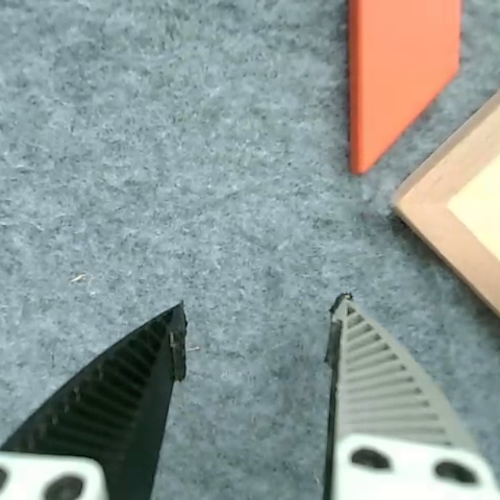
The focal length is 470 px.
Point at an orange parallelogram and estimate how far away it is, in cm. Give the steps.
Location: (398, 63)
Opposite edges: (349, 86), (444, 86)
Size in the image = 444 − 349 = 95 px
Real size ≈ 2.3 cm
Distance from the camera = focal length × real size ÷ size in the image = 470 × 2.3 ÷ 95 = 11.4 cm
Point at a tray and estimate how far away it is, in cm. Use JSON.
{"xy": [460, 178], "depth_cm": 12.3}
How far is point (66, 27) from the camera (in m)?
0.127
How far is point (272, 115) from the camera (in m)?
0.130
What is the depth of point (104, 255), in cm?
14.1
